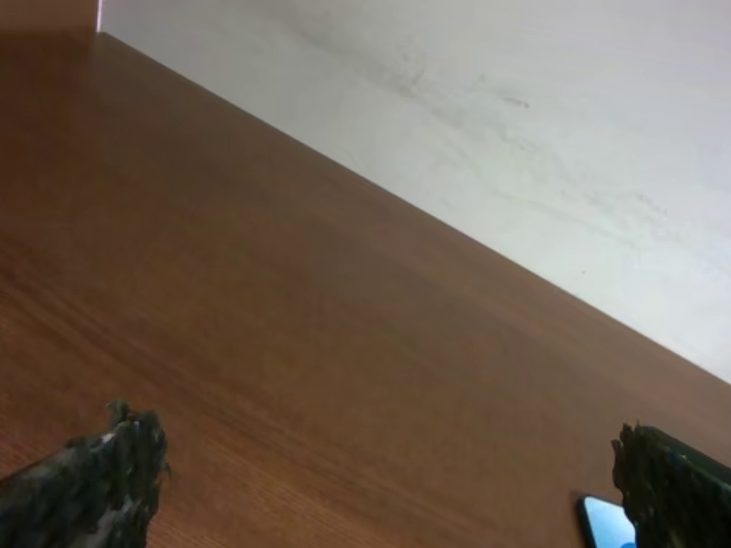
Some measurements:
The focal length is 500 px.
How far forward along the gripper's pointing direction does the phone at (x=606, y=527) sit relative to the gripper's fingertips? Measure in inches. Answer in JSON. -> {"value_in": 6.1}
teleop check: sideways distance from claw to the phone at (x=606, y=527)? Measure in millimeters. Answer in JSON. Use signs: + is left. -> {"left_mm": -141}
